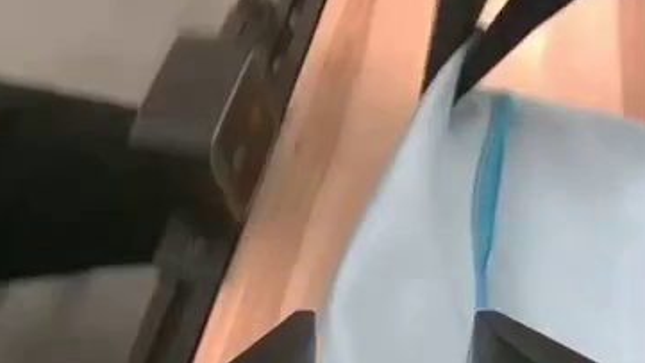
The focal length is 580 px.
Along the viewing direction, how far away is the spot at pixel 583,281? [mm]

196 mm

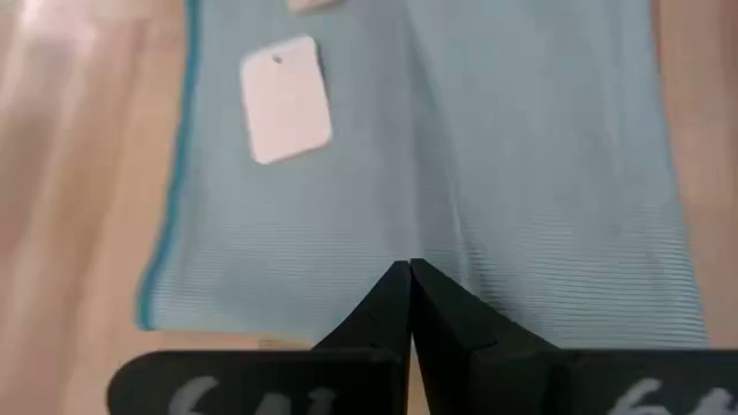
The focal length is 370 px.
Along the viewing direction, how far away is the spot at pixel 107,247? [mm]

165 mm

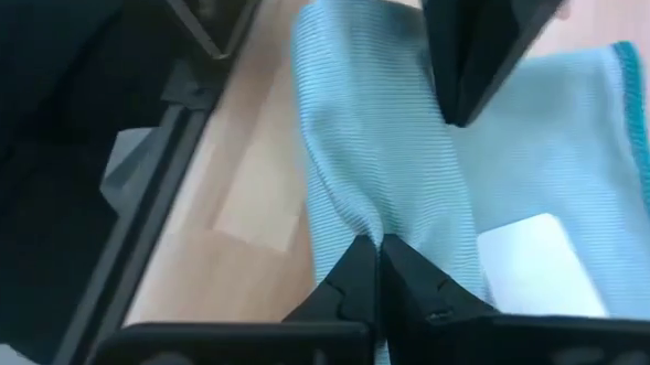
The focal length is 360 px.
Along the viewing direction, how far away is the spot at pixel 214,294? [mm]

144 mm

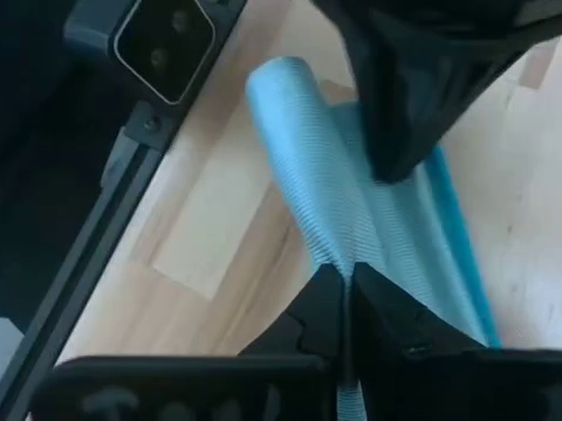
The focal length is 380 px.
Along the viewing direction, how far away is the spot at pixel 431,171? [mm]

150 mm

